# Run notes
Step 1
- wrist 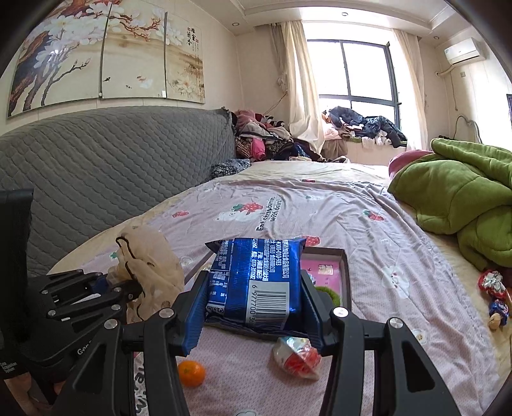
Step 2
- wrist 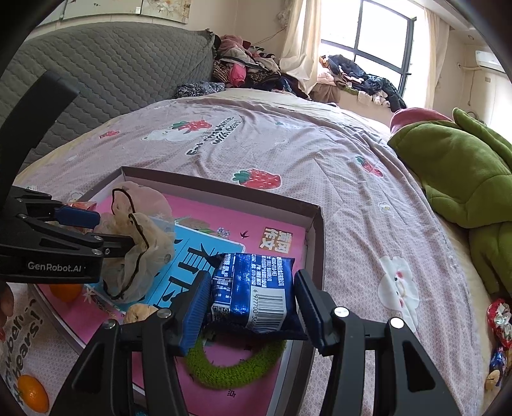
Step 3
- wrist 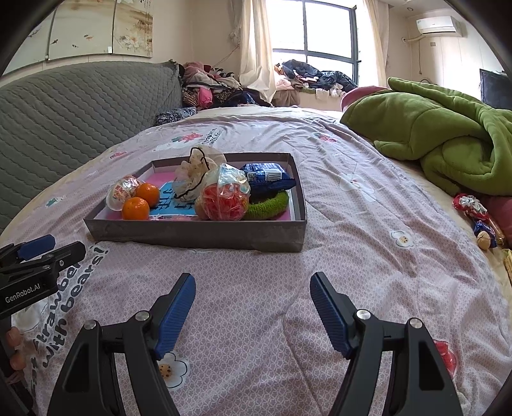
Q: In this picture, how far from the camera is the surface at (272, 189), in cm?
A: about 23.6 centimetres
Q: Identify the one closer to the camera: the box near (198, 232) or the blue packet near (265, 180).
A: the box
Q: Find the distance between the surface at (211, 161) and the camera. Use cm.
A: about 27.2 centimetres
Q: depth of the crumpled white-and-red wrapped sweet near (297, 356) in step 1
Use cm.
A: about 17.9 centimetres
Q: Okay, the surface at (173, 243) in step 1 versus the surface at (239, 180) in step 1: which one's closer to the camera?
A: the surface at (173, 243) in step 1
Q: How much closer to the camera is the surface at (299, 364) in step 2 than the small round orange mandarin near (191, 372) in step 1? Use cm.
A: 7.8 centimetres
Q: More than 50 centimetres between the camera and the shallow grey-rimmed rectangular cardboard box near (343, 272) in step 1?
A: no
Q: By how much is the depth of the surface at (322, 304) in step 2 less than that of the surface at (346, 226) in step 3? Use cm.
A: 13.1 centimetres
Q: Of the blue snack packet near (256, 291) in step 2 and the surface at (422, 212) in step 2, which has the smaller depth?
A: the blue snack packet near (256, 291) in step 2
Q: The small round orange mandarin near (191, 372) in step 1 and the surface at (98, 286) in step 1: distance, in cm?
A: about 15.0 centimetres
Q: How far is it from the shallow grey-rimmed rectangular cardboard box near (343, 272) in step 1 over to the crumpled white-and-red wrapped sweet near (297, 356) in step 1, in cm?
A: about 22.4 centimetres
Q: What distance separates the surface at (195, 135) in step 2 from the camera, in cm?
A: about 40.4 centimetres
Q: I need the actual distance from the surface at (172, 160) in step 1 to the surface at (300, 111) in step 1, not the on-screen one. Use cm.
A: about 189.9 centimetres
